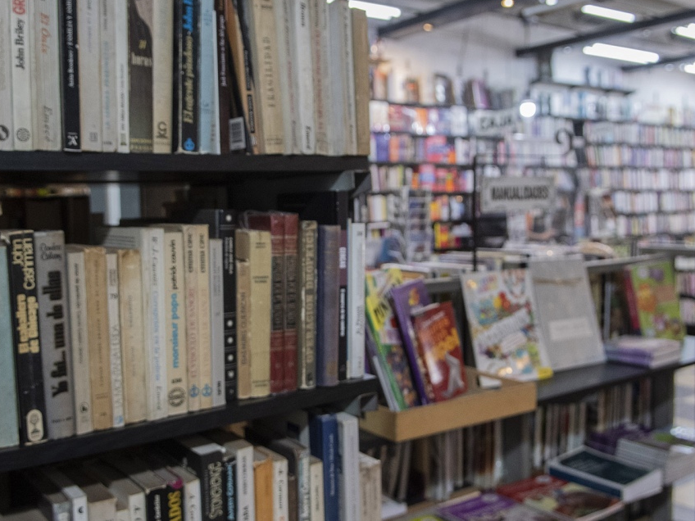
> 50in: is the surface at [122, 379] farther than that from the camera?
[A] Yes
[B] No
B
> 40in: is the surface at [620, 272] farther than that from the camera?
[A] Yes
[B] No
A
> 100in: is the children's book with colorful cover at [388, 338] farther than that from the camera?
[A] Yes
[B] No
B
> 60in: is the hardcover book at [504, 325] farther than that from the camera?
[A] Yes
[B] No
A
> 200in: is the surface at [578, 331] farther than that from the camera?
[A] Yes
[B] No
B
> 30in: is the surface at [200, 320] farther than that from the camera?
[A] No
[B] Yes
B
